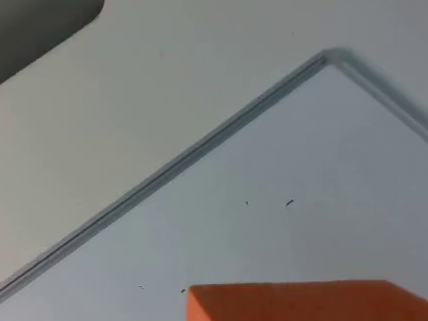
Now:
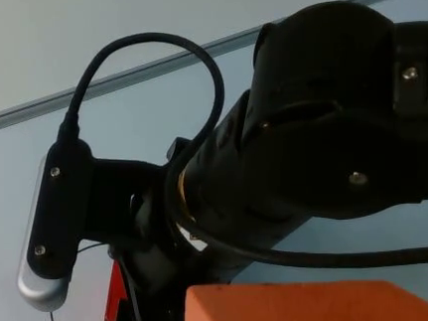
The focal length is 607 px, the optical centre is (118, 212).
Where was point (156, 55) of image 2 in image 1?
[84, 214]
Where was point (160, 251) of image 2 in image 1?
out of view
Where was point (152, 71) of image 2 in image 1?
[83, 233]
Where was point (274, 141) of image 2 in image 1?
moved
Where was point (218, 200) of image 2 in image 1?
out of view
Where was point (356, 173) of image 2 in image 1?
moved
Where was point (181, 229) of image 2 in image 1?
out of view
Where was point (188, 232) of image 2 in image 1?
out of view
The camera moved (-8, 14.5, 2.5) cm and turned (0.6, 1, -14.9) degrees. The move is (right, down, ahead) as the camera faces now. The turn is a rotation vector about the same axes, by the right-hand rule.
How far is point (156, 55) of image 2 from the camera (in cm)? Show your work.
Same point in image 1: (84, 214)
Lens distortion: small
Corrected for the turn = (84, 214) rotated by (-0.6, -1, 14.9) degrees = (73, 210)
Shift in y = 210 − 55 = 155 px
Pixels from centre = 210 − 212 = -2 px
Depth = (focal length × move down − pixels from centre × move ahead) ÷ shift = (607 × 14.5 − (-2) × 2.5) ÷ 155 = (8801.5 − (-5)) ÷ 155 = 8806.5 ÷ 155 = 56.8 cm
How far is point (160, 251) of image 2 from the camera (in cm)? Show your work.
Same point in image 1: out of view, so can't triangulate
Depth ≈ 31.3 cm
